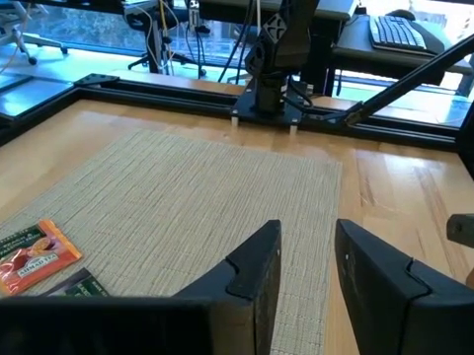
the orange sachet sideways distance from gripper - left: 26.3 cm
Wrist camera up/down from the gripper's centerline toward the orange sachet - down
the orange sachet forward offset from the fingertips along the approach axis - 18.5 cm
